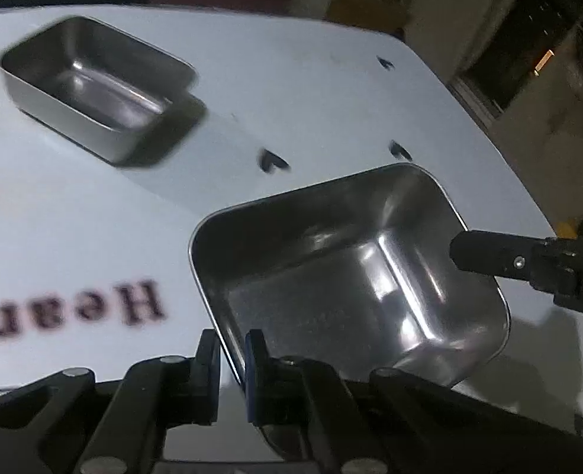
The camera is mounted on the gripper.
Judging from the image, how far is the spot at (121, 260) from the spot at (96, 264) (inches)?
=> 0.6 inches or so.
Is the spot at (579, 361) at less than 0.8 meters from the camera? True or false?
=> true
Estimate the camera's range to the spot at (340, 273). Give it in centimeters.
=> Roughly 21.5 centimeters.
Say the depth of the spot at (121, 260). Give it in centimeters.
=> 24.6 centimeters or so.
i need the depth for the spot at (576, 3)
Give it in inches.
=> The camera is 66.9 inches from the spot at (576, 3).
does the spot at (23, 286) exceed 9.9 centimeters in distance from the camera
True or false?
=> true
